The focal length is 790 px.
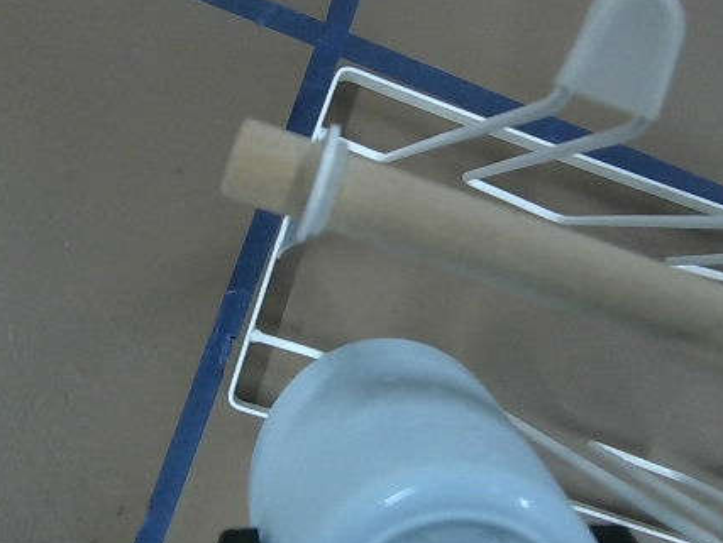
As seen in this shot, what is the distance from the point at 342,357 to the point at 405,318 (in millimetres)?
118

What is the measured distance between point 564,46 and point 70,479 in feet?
0.820

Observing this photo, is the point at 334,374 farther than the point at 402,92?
No

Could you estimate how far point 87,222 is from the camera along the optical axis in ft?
0.948

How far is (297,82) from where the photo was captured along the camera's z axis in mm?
298

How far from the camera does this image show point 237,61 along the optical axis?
0.296 m

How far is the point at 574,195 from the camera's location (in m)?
0.310

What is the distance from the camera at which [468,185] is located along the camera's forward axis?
30.4 cm

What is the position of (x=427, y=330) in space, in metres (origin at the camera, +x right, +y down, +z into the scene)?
(0.025, 0.023, 0.302)

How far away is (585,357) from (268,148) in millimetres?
217

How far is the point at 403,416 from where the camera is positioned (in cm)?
14.6

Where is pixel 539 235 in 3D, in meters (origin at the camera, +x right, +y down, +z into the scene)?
(0.029, -0.006, 0.130)

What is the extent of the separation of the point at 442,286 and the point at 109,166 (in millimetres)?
132

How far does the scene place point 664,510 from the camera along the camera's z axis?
12.25 inches

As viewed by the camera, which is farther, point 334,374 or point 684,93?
point 684,93

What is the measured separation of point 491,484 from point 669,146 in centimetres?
23.2

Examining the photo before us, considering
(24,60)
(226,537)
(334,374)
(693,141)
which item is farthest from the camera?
(693,141)

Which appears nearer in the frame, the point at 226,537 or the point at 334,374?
the point at 226,537

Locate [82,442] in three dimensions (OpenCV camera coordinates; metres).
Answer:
(-0.102, 0.063, 0.288)

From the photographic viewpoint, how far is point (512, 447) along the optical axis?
0.141 m

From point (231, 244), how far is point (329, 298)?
42 millimetres

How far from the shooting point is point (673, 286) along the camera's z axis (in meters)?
0.132

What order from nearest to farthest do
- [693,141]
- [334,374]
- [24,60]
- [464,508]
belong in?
[464,508]
[334,374]
[24,60]
[693,141]
